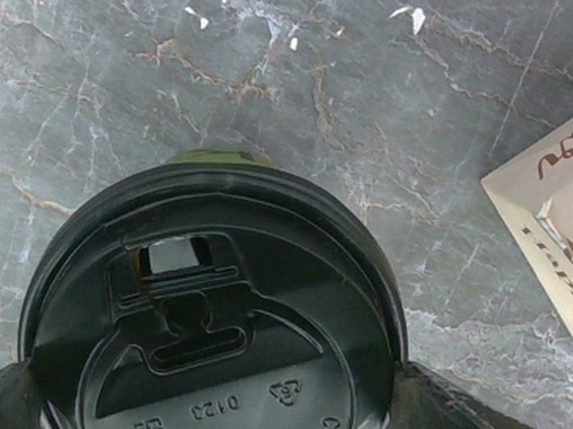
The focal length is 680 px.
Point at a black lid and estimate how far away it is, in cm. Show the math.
Position in the image: (215, 343)
Endpoints: (46, 396), (394, 285)
Apparent size = √((394 − 46)² + (396 − 285)²) = 365 px
True size ≈ 7.7 cm
Depth = focal length × true size / apparent size = 680 × 7.7 / 365 = 14.3 cm
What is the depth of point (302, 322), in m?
0.139
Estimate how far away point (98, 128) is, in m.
0.241
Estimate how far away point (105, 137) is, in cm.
24.3
